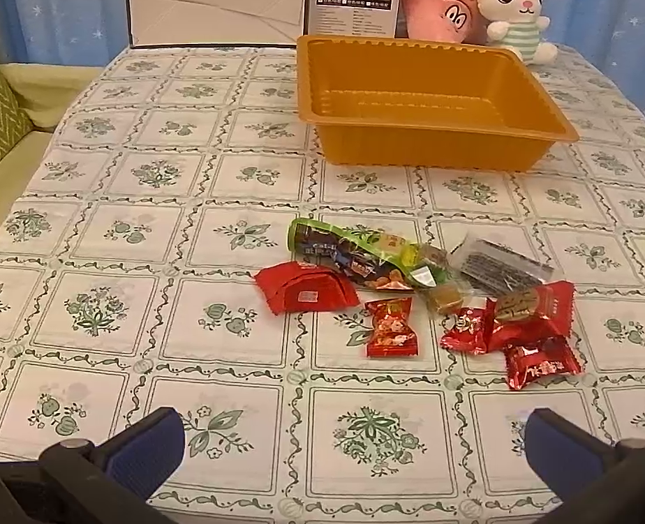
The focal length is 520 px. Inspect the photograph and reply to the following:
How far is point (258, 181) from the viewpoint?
0.479 metres

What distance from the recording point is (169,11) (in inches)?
27.21

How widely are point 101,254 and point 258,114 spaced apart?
0.260 m

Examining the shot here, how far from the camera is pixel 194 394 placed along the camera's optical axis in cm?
31.1

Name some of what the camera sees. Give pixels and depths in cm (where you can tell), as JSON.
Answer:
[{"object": "empty orange tray", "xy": [424, 152], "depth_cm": 48.8}, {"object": "white box", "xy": [215, 9], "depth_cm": 69.3}, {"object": "flat red packet", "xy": [306, 288], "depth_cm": 35.6}, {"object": "green packet", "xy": [361, 257], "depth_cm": 37.1}, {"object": "dark clear packet", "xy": [498, 267]}, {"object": "white bunny plush", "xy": [512, 9], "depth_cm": 67.4}]

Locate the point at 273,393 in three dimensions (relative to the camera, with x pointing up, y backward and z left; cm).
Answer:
(-8.1, -31.5, 3.1)

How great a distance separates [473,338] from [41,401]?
291 mm

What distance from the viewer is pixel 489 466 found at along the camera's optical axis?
0.917ft

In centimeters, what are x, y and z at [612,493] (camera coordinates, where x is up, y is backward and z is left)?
(-3.8, -6.9, -4.7)

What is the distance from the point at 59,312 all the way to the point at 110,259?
0.064 meters

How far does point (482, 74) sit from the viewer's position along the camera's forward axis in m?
0.606

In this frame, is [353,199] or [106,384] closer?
[106,384]

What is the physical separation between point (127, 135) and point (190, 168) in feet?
0.357

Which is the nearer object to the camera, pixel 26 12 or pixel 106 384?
pixel 106 384

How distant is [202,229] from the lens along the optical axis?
426mm

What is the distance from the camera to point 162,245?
40.8cm

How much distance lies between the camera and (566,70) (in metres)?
0.771

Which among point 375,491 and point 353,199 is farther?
point 353,199
